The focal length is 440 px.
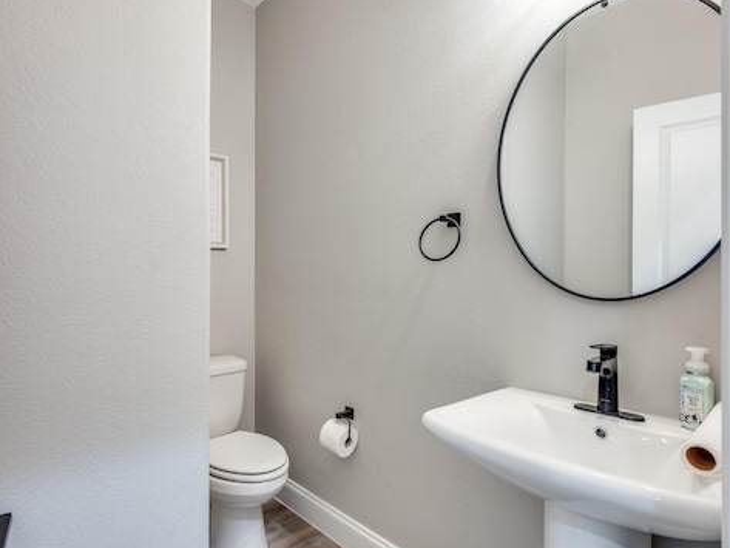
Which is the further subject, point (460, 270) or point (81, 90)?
point (460, 270)

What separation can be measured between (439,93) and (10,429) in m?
1.56

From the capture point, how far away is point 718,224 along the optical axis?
1.04 m

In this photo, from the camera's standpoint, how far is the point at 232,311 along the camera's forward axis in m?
2.35

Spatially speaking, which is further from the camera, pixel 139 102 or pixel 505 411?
pixel 505 411

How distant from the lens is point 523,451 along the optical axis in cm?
91

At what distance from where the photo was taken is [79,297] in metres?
0.84

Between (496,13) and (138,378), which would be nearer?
(138,378)

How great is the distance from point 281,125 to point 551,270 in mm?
1573

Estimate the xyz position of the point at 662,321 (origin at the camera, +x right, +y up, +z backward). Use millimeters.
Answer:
(726, -117, -1131)

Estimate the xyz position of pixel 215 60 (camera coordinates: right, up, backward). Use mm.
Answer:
(-798, 1127, -2252)

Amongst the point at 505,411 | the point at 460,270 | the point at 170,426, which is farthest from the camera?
the point at 460,270

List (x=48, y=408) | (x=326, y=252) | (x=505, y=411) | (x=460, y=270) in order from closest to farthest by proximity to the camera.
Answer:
(x=48, y=408), (x=505, y=411), (x=460, y=270), (x=326, y=252)

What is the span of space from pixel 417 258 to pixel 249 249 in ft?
3.81

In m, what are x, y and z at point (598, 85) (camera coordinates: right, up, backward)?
(0.64, 0.52, -1.25)

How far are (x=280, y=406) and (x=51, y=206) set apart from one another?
1722mm

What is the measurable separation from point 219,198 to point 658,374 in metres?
2.01

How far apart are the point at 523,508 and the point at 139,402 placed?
114cm

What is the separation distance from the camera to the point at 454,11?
60.7 inches

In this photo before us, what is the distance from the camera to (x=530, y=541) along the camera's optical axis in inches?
52.4

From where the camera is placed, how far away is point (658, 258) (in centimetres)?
114

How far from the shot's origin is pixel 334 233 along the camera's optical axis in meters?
1.99

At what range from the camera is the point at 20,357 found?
78 centimetres
